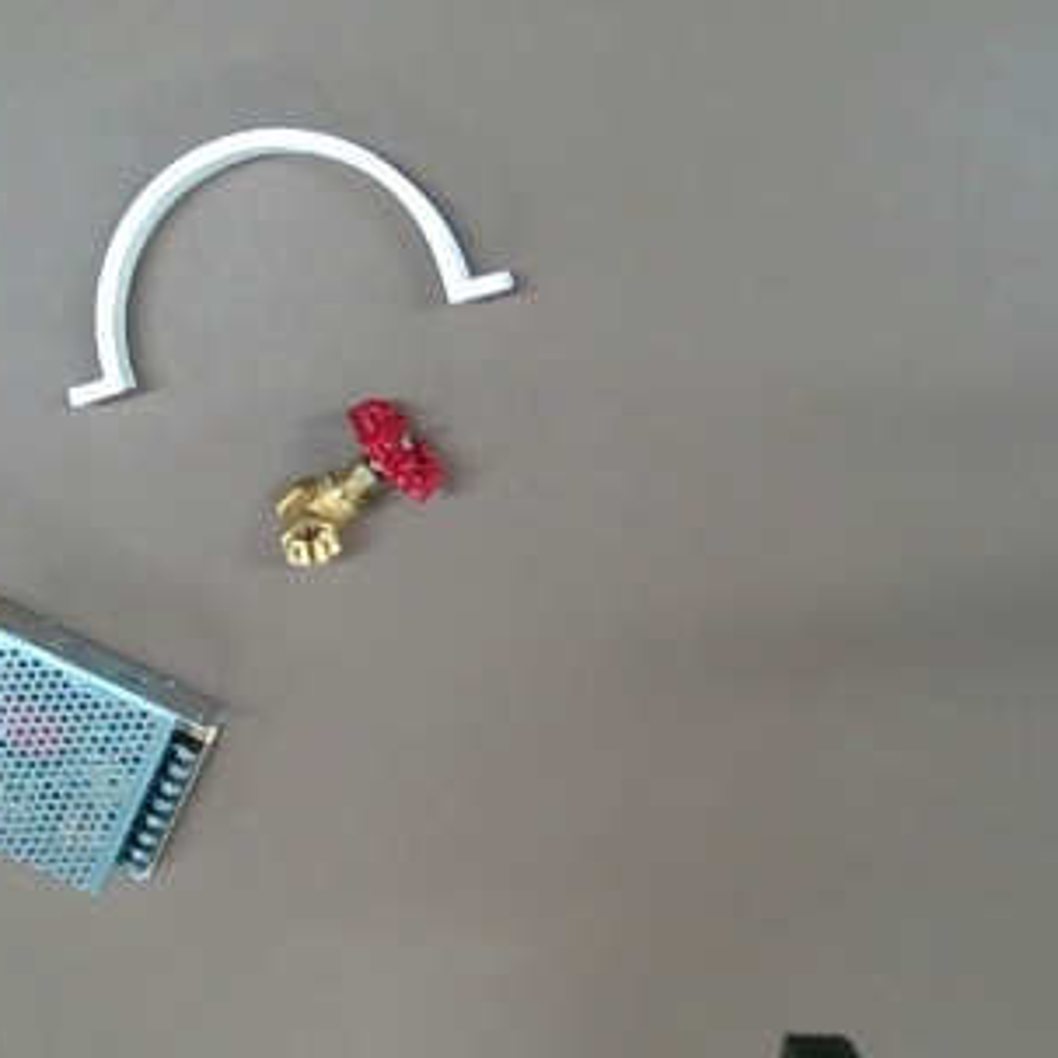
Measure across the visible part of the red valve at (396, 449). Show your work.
Actual size ≈ 4.8 cm
Edges: (360, 406), (432, 492)
Size in the image = sqrt((432 - 360)^2 + (492 - 406)^2) = 112 px
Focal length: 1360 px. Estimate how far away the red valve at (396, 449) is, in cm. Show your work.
Distance = focal length * actual size / size in the image = 1360 * 4.8 / 112 = 58.3 cm
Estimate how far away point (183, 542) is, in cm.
62.9
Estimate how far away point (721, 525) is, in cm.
61.8
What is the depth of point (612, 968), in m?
0.666
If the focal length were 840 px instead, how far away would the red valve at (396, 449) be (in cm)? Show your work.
Distance = focal length * actual size / size in the image = 840 * 4.8 / 112 = 36.0 cm
